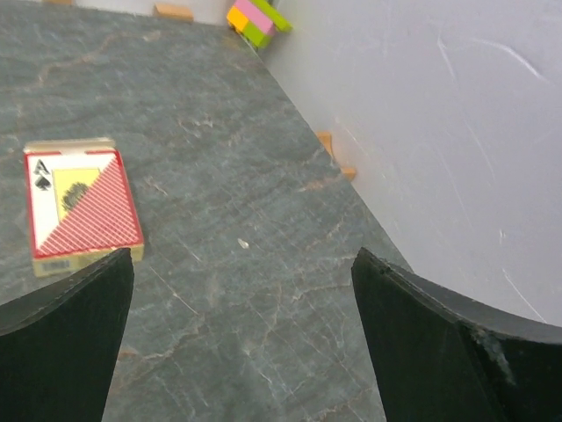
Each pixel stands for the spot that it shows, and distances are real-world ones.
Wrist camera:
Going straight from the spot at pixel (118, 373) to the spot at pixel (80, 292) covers 13 centimetres.
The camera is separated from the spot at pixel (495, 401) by 7 centimetres.
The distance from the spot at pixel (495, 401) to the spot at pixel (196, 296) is 21 centimetres.
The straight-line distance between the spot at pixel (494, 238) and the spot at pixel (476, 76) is 14 centimetres.
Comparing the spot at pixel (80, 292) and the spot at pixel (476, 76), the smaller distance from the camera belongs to the spot at pixel (80, 292).
